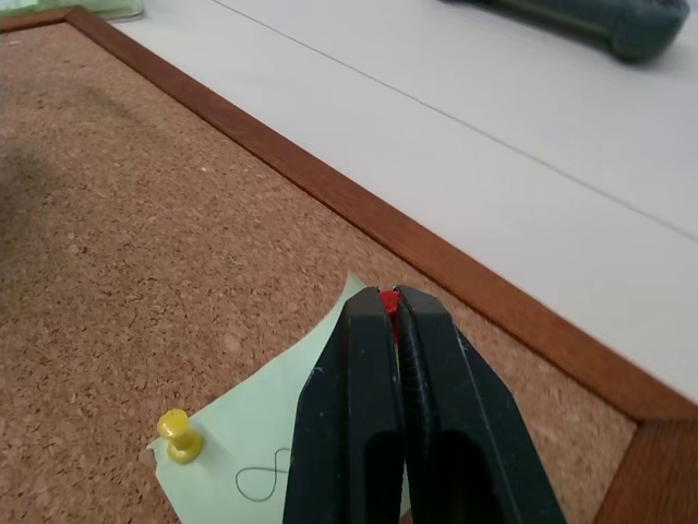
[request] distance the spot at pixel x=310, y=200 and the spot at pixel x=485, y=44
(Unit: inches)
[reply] The distance is about 9.6 inches.
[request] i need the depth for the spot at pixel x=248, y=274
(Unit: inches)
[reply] About 5.5 inches from the camera.
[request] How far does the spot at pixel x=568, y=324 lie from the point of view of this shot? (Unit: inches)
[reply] I'd estimate 5.2 inches.
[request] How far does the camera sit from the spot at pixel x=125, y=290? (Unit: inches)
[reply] The spot at pixel x=125, y=290 sits about 5.2 inches away.
